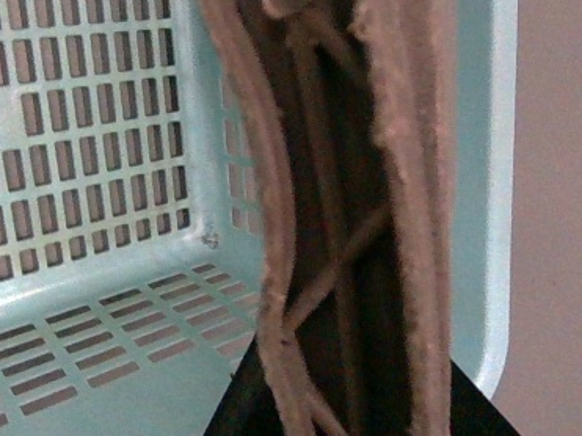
Distance of pixel x=137, y=193 from the lens? No need to be exact. Don't use digits.

Thirty-six centimetres

From where the camera stands, is pixel x=115, y=381 or pixel x=160, y=129 closer?

Pixel x=115, y=381

Depth to pixel x=27, y=72, please. No need to be exact. Don't use digits.

Thirty-one centimetres

Identify the one closer to the camera: pixel x=65, y=83 or pixel x=55, y=435.

Pixel x=55, y=435

What's the camera depth reading for pixel x=193, y=140? No need to be exact. Don't use digits.

Thirty-seven centimetres

What distance is there between pixel x=137, y=193 and pixel x=160, y=129? No need to be exact. Don't use digits.

Four centimetres

